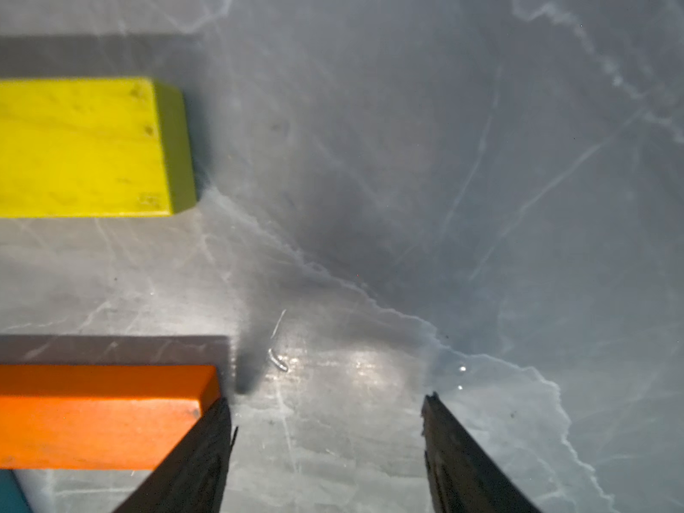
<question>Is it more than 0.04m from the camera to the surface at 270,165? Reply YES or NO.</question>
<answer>YES.</answer>
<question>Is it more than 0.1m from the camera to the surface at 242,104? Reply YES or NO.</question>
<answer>NO.</answer>
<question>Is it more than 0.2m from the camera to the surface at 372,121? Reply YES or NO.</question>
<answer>NO.</answer>
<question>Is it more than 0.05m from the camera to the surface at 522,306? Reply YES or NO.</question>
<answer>YES.</answer>
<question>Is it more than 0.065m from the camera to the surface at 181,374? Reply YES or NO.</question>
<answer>YES.</answer>
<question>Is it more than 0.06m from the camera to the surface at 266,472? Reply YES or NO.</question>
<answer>YES.</answer>
